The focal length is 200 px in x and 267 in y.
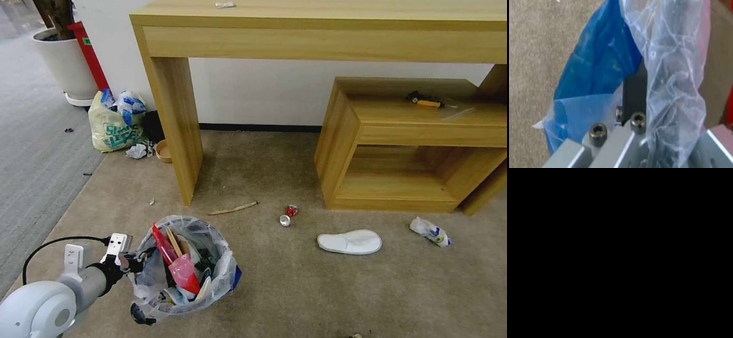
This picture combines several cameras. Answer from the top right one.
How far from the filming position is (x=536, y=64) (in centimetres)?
44.4

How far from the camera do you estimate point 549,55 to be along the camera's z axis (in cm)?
45.2

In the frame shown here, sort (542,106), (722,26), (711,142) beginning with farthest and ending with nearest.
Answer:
1. (542,106)
2. (722,26)
3. (711,142)

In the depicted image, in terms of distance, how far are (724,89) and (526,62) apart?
421mm

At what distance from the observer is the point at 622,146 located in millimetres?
82

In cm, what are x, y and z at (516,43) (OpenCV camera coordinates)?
(-22.9, -6.7, 45.3)

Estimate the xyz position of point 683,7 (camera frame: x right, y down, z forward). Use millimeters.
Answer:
(31, -28, 96)

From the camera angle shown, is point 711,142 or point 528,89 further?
point 528,89

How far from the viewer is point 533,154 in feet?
1.289

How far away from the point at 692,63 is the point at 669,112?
21 millimetres

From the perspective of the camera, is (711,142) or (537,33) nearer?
(711,142)

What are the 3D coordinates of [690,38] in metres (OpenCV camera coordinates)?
(0.033, -0.016, 0.094)

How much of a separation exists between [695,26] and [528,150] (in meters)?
0.383

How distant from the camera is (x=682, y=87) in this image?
0.298ft

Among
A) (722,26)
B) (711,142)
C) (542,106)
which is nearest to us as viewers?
(711,142)

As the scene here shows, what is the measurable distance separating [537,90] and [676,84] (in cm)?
39.0

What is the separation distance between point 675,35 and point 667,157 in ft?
0.137

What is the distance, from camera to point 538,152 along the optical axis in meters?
0.394

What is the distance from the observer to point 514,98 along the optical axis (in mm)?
419

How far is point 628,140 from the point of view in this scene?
0.279ft

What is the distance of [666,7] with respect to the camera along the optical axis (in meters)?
0.098

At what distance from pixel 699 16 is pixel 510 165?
400 millimetres
